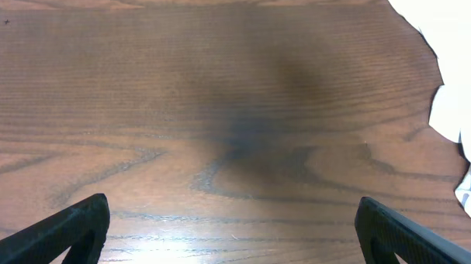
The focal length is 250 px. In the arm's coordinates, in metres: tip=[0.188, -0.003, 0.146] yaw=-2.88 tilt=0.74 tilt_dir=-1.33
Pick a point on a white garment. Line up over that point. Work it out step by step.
White garment: pixel (440, 8)
Where the gripper would land: (229, 208)
Error right in the picture ≈ 0.262 m
Error up in the picture ≈ 0.238 m
Picture right, in the arm's axes = (cos(yaw), sin(yaw)) = (cos(-2.88), sin(-2.88)) = (-0.966, -0.259)
Picture up, in the arm's axes = (-sin(yaw), cos(yaw)) = (0.259, -0.966)
Move = error right × picture right + error up × picture up = 0.262 × (-0.966, -0.259) + 0.238 × (0.259, -0.966) = (-0.191, -0.298) m
Goal = tip + move = (0.188, -0.003) + (-0.191, -0.298) = (-0.003, -0.301) m
Distance to move = √((-0.191)² + (-0.298)²) = 0.354 m
Lined up before moving (within 0.02 m)? 0.354 ≥ 0.02, so no
